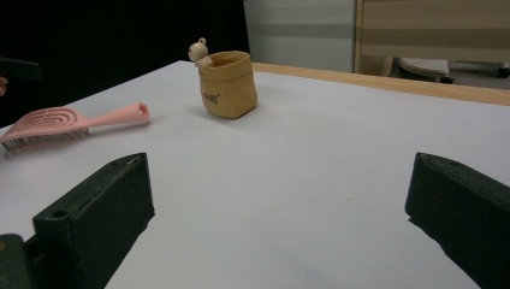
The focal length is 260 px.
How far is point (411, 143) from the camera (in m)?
0.265
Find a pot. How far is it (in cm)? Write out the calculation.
Location: (226, 84)
Opposite edges: (200, 84), (251, 69)
Apparent size = √((251 - 200)² + (84 - 69)²) = 53 px
Real size ≈ 7.5 cm
Distance = focal length · real size / apparent size = 260 · 7.5 / 53 = 36.8 cm
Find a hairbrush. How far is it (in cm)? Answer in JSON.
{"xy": [72, 123], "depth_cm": 39.2}
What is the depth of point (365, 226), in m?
0.194
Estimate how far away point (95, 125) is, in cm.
39.1
